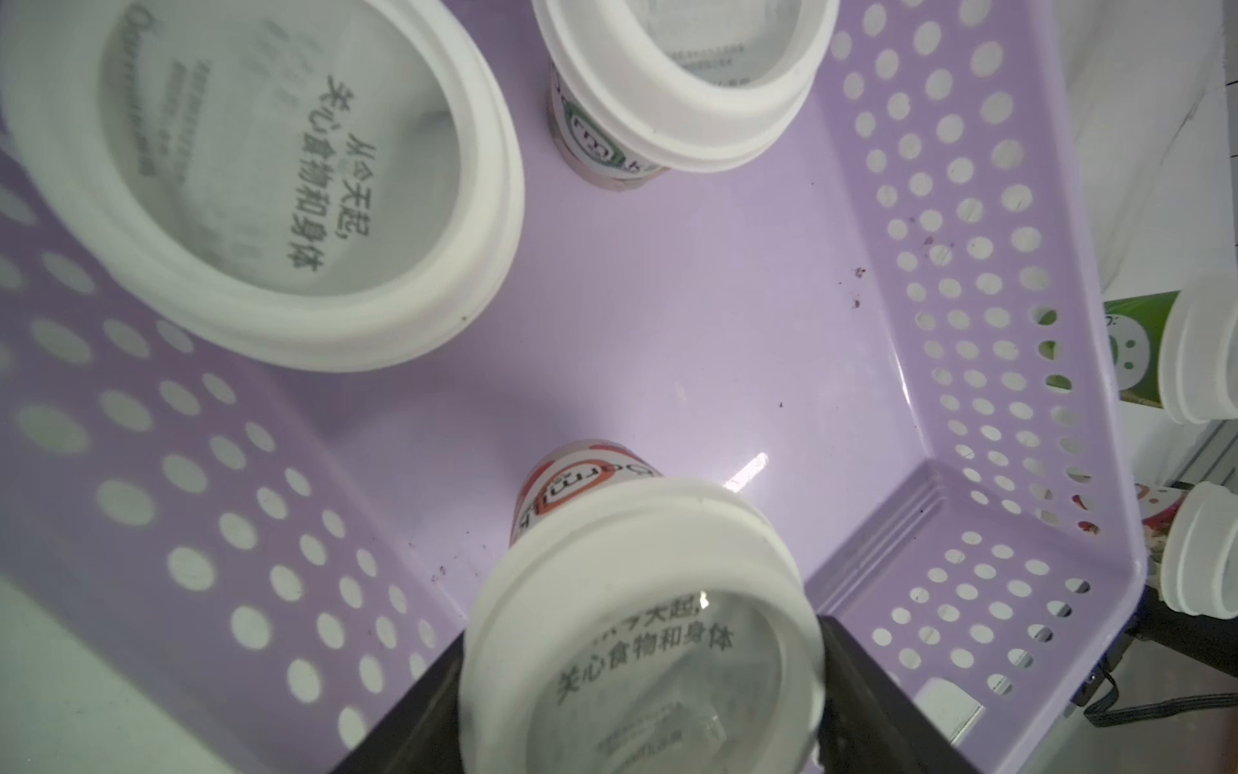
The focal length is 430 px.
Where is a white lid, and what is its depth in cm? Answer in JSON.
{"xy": [694, 124], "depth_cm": 8.9}
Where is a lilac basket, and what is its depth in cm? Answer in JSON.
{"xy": [835, 310], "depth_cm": 20.9}
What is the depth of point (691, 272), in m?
0.178
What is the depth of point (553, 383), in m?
0.162
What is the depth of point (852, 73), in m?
0.171
